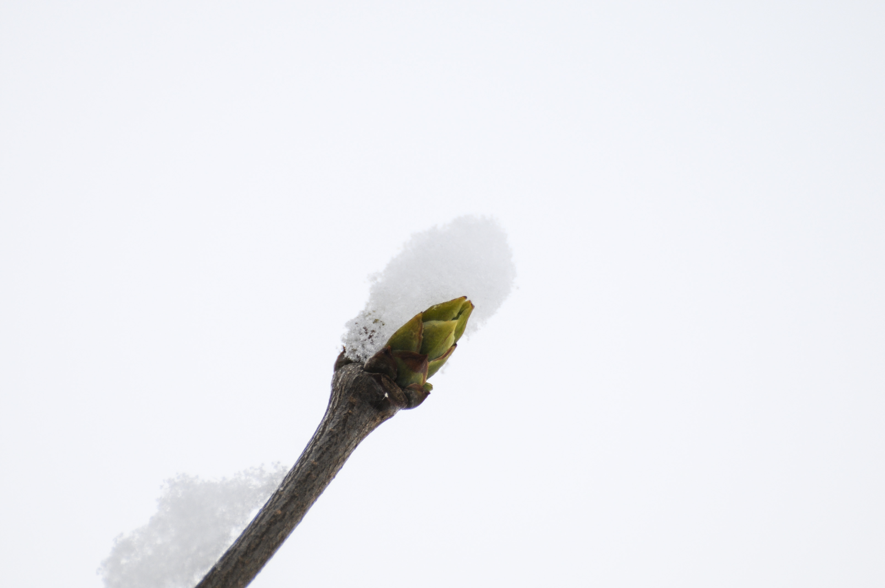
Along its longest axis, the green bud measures 1 centimeter.
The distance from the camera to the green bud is 6 centimeters.
